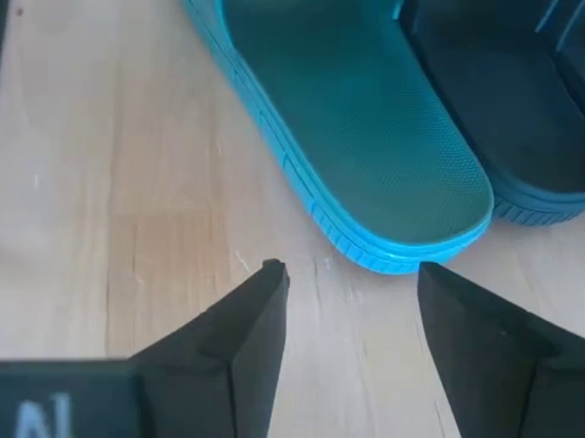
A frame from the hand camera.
| the point at 265,80 / the green slide seen at 372,134 distance | 2.1 in |
| camera range to the green slide seen at 372,134 | 6.8 in |
| the point at 115,86 or the point at 297,122 farther away | the point at 115,86 |
